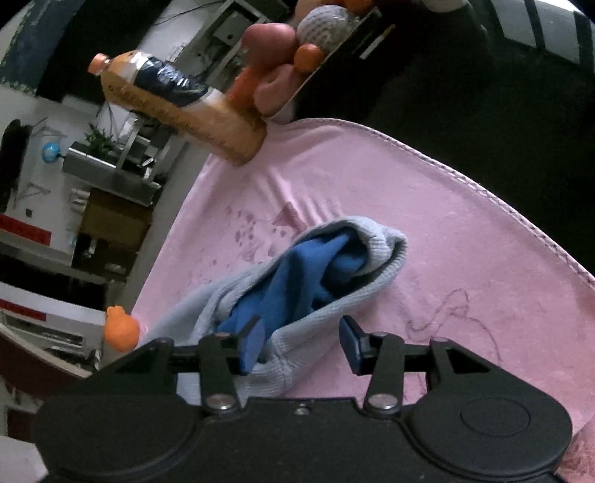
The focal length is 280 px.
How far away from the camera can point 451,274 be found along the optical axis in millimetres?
172

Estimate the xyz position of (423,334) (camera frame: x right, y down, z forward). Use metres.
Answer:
(0.083, 0.053, 0.174)

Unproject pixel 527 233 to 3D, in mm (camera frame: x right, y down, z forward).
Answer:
(147, -16, 138)

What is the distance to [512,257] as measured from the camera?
0.470 ft

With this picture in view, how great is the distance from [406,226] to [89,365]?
15.303 ft

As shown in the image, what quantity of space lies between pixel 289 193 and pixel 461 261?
20.1 cm

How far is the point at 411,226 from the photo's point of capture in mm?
201

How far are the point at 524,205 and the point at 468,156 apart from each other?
0.06m

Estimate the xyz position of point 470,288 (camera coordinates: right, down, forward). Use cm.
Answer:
(11.1, 2.1, 15.9)

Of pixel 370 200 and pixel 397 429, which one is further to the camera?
pixel 370 200

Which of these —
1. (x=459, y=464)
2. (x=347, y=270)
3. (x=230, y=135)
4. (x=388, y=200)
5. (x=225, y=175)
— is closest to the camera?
(x=459, y=464)

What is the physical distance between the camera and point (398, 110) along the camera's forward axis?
9.33 inches

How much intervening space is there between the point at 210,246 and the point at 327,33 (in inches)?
13.62

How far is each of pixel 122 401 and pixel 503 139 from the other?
0.855 feet

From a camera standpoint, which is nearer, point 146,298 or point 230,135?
point 230,135

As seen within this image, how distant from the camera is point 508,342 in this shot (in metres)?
0.13

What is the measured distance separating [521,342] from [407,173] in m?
0.16

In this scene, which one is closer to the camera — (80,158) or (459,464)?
(459,464)

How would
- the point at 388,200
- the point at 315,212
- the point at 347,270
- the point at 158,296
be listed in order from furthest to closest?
1. the point at 158,296
2. the point at 315,212
3. the point at 388,200
4. the point at 347,270

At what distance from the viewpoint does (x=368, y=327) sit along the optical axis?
0.20 m

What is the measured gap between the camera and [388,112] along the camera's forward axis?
9.64 inches

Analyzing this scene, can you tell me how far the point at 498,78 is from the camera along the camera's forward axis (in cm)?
16.5

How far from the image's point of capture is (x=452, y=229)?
0.18 metres
